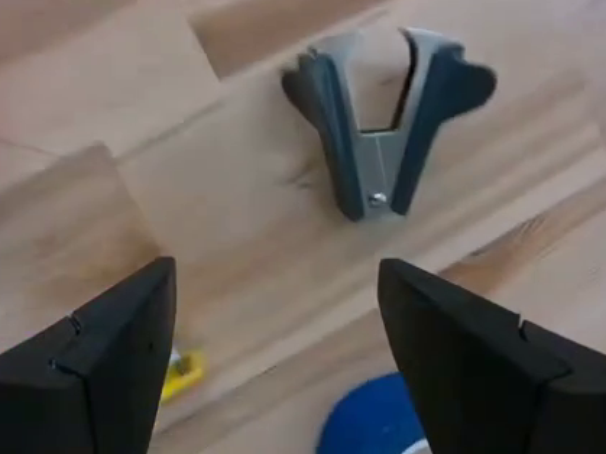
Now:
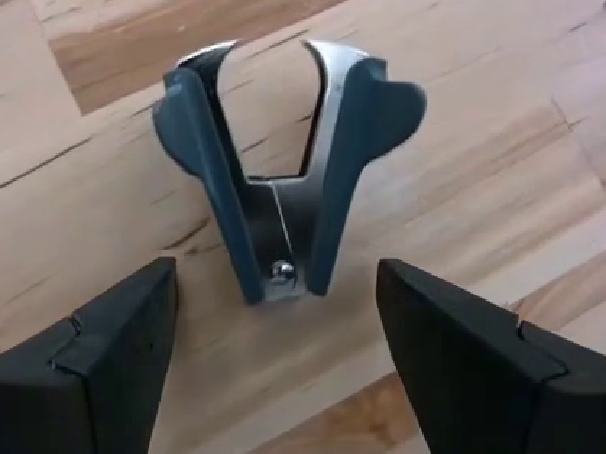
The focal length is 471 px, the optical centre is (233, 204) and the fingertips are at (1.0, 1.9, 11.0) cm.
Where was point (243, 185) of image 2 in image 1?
[357, 138]
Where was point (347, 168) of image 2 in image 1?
[428, 126]
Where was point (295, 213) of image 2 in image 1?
[388, 157]
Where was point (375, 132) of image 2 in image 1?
[452, 101]
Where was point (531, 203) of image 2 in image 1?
[549, 144]
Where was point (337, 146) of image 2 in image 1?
[422, 110]
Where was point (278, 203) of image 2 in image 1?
[379, 150]
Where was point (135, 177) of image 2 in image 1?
[262, 127]
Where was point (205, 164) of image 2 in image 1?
[332, 124]
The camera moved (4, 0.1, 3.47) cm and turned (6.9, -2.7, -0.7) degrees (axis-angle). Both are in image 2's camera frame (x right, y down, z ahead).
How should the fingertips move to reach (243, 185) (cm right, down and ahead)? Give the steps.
Match in image 1: (357, 138)
Lens distortion: small
Without the rotation = (357, 138) rotated by (-6.9, 2.7, 0.7) degrees = (380, 196)
Shift in x = 380 − 243 = 137 px
Pixels from centre = 380 − 233 = 147 px
Depth = (focal length × move right − pixels from centre × move ahead) / shift = (471 × 4 − 147 × 3.47) / 137 = (1884 − 510.09) / 137 = 1373.91 / 137 = 10.0 cm
Right of the camera = (x − centre x) × depth / focal length = (243 − 233) × 10.0 / 471 = 0.2 cm
Down from the camera = (y − centre y) × depth / focal length = (185 − 204) × 10.0 / 471 = -0.4 cm
Offset = (right, down, depth) − fingertips = (0.2, -0.4, 10.0) − (1.0, 1.9, 11.0) = (-0.8, -2.3, -1.0) cm
Between the fingers? no
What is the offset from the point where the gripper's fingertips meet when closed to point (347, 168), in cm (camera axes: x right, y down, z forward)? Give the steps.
Match in image 1: (428, 126)
Lens distortion: small
Without the rotation = (428, 126) rotated by (-6.9, 2.7, 0.7) degrees = (453, 185)
Shift in x = 453 − 347 = 106 px
Pixels from centre = 453 − 233 = 220 px
Depth = (focal length × move right − pixels from centre × move ahead) / shift = (471 × 4 − 220 × 3.47) / 106 = (1884 − 763.4) / 106 = 1120.6 / 106 = 10.6 cm
Right of the camera = (x − centre x) × depth / focal length = (347 − 233) × 10.6 / 471 = 2.6 cm
Down from the camera = (y − centre y) × depth / focal length = (168 − 204) × 10.6 / 471 = -0.8 cm
Offset = (right, down, depth) − fingertips = (2.6, -0.8, 10.6) − (1.0, 1.9, 11.0) = (1.6, -2.7, -0.4) cm
Between the fingers? no
